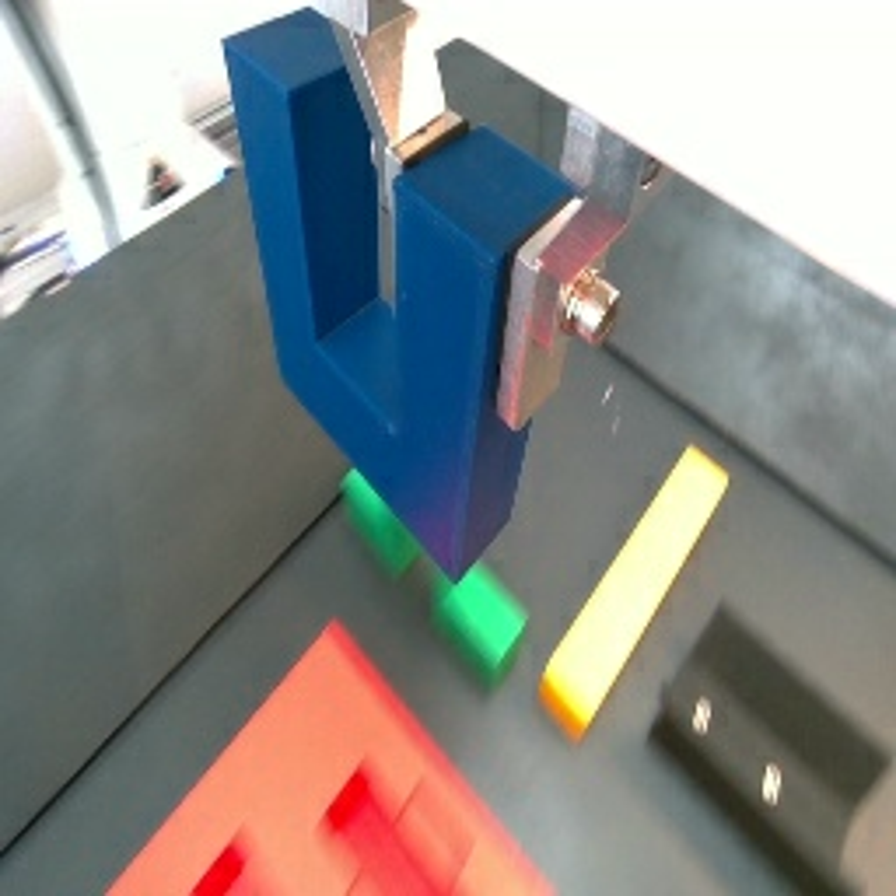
How distant is the green block located at x=477, y=614 from the long yellow bar located at x=593, y=656? (Unit: cm) No need to be exact. Reply in plain English.
Close to 8 centimetres.
how wide would u say the green block located at x=477, y=614 is
(Unit: cm) No need to be exact. Reply in plain English.
About 5 centimetres across.
From the camera, how far is the green block located at x=477, y=614? (Unit: cm) No need to be exact. Reply in plain English.
Maybe 38 centimetres.
